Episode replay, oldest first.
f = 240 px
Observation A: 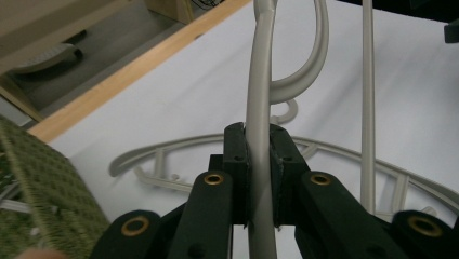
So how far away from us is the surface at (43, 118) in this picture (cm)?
129 cm
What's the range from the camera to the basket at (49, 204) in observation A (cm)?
20 cm
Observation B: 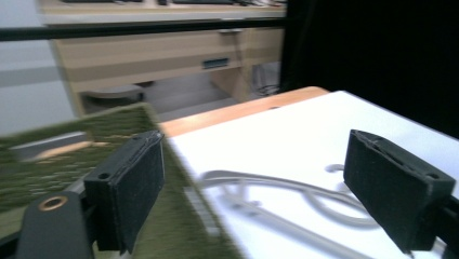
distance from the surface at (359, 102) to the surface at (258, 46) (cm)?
124 cm
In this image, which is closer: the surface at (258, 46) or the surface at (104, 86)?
the surface at (104, 86)
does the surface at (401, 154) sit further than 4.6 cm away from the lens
yes
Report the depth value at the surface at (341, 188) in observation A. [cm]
7 cm
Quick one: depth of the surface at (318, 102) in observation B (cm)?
66 cm
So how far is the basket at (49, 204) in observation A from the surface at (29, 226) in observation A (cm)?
15 cm
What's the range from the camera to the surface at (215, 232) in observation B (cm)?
19 cm
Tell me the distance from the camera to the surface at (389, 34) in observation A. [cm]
42 cm
